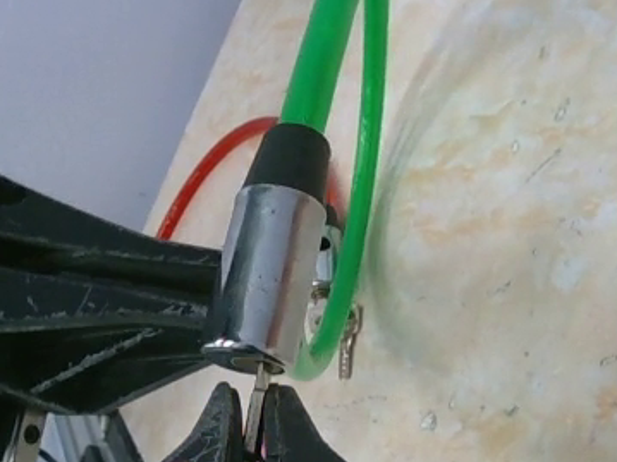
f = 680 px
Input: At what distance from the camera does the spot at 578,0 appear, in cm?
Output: 31.8 cm
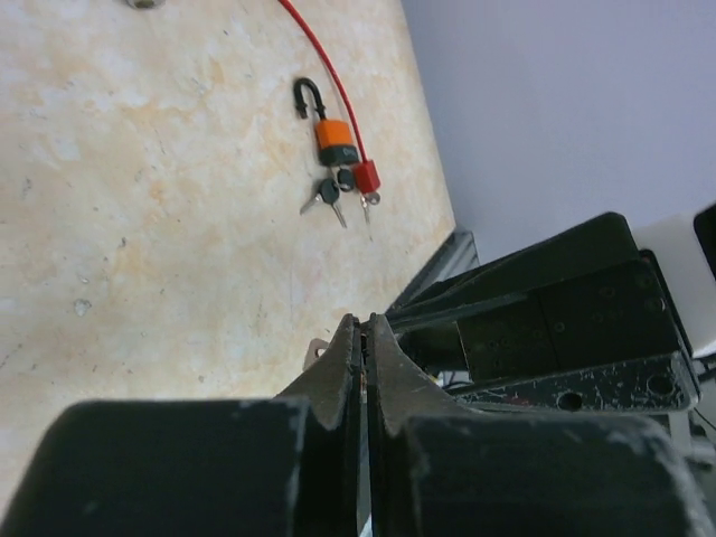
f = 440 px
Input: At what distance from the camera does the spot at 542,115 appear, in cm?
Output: 66.9 cm
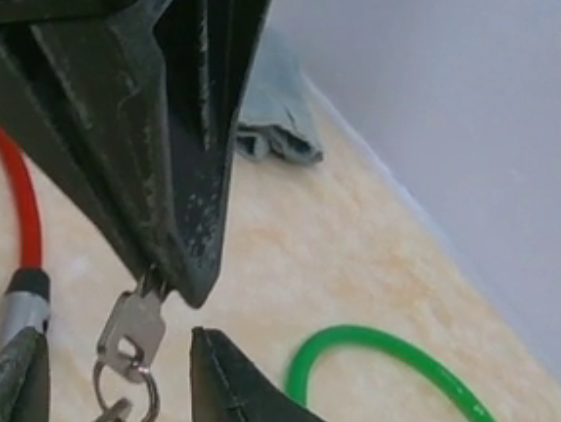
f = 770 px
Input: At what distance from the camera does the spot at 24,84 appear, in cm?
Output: 13.4 cm
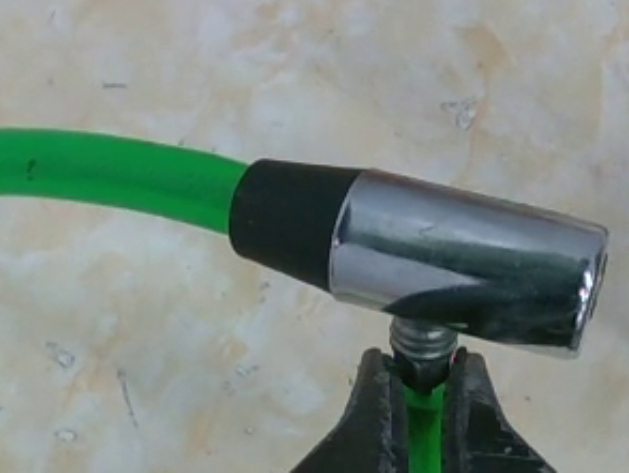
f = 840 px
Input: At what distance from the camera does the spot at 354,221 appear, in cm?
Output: 12.4 cm
